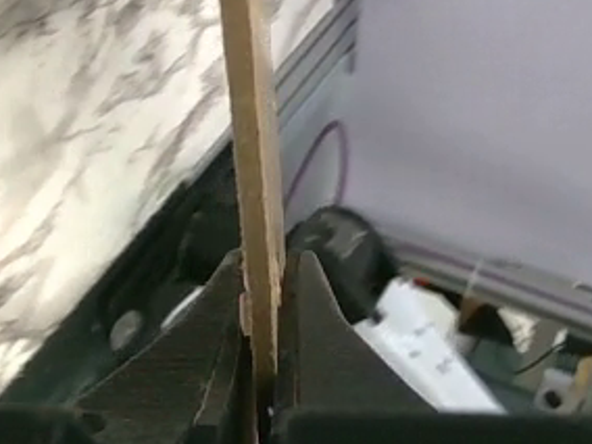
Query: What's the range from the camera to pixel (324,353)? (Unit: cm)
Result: 9.5 cm, roughly.
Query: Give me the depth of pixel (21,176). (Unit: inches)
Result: I'd say 16.1 in.
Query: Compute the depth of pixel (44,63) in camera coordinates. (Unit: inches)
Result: Somewhere near 15.5 in.
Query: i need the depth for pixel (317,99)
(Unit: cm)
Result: Roughly 77.5 cm.
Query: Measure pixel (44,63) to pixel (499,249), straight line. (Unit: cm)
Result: They're about 62.9 cm apart.
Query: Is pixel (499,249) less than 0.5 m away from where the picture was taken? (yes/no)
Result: no
